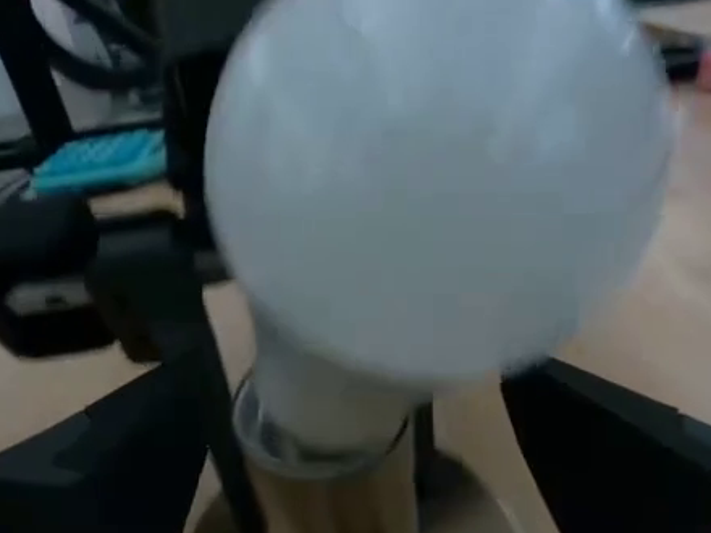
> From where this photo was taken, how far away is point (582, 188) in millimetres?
approximately 60 millimetres
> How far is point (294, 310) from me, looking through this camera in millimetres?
approximately 61 millimetres
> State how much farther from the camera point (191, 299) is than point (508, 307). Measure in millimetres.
approximately 74 millimetres
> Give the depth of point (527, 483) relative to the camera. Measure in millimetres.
approximately 178 millimetres
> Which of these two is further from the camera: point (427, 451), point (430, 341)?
point (427, 451)
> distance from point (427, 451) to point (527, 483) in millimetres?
approximately 63 millimetres
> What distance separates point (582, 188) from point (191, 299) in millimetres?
approximately 104 millimetres
